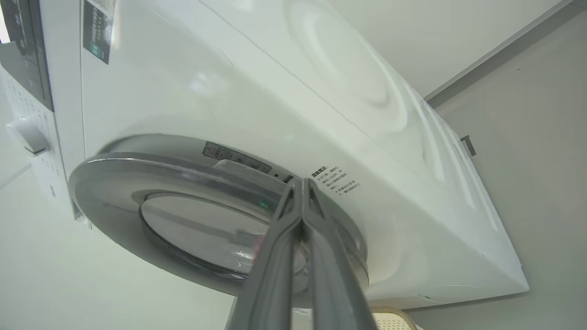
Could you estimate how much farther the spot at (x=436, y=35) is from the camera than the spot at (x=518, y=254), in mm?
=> 156 millimeters
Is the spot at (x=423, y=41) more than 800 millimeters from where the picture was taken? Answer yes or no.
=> no
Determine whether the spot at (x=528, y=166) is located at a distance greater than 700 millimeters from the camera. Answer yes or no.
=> no
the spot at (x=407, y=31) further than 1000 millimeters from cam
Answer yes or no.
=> no
